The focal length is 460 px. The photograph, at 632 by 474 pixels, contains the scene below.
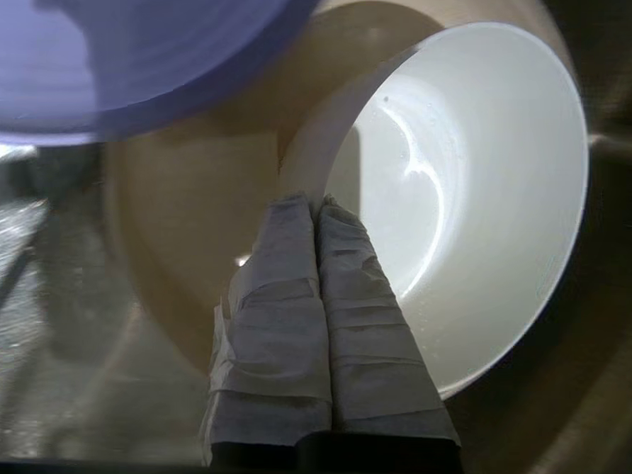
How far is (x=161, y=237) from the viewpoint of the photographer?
0.555 feet

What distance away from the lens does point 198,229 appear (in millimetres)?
177

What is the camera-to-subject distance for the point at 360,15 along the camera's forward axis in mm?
182

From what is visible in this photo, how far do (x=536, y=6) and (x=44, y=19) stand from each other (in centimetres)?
21.2

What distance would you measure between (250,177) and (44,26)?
87 mm

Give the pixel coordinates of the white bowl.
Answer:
[482,195]

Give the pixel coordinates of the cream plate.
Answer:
(193,189)

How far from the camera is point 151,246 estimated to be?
0.168m

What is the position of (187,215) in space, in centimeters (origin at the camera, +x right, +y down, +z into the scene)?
(-5.0, -0.8, 17.3)

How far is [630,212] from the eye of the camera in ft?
0.913

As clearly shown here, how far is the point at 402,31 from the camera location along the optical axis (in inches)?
7.63

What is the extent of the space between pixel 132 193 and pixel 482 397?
0.771 feet

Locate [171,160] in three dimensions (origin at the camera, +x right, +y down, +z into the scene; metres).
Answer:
(-0.053, -0.028, 0.163)

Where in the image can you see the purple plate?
(44, 47)

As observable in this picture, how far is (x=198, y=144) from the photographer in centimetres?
16.7

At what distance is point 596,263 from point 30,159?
29.2cm

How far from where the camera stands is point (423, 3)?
0.193m

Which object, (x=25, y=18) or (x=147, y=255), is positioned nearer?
(x=25, y=18)
